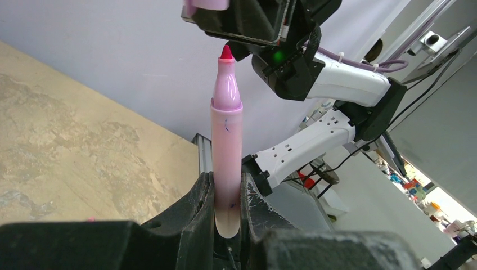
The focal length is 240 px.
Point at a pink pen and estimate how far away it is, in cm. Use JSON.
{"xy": [226, 140], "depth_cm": 11.2}
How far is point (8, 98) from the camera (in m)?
0.40
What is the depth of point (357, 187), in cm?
282.2
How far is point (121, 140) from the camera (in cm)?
50.8
